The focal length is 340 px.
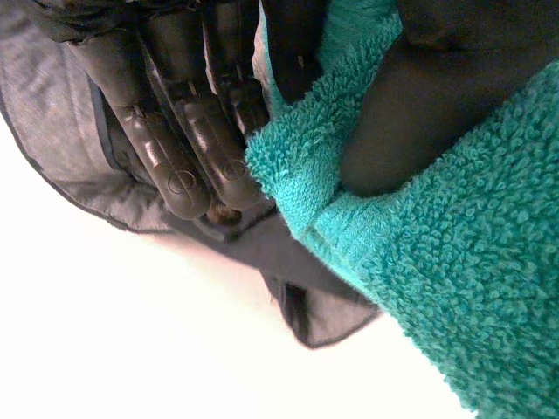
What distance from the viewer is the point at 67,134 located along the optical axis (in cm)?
18.4

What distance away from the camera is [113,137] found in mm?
187

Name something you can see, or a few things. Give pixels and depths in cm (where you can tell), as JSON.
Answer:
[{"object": "green towel", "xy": [437, 252]}, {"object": "dark grey cloth", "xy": [82, 165], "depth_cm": 19.5}]

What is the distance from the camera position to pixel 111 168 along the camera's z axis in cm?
19.6

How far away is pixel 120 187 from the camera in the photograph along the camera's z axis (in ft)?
0.724

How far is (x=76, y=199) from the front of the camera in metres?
0.214

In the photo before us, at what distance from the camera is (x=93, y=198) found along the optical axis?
0.714 ft
